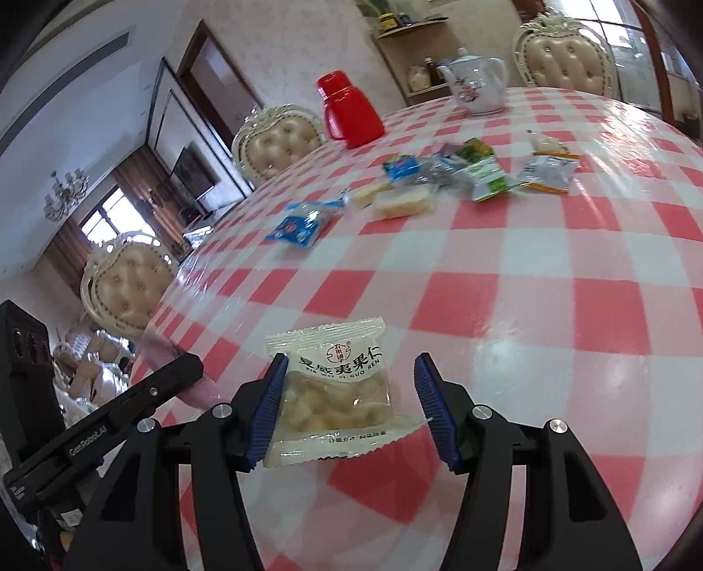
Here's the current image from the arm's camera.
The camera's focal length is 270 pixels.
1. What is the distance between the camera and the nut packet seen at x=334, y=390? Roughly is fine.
About 116 millimetres
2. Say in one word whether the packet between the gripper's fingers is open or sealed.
Sealed
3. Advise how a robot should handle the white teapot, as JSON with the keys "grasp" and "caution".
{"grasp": "hold it firmly by the handle and keep it level", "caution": "move slowly, as it may be breakable or hold liquid, and the lid could fall off"}
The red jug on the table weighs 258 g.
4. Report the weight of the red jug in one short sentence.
The red jug weighs 258 g.
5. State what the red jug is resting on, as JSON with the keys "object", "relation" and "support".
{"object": "red jug", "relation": "on", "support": "table with a checked tablecloth"}
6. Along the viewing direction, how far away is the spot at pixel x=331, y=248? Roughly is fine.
About 312 millimetres
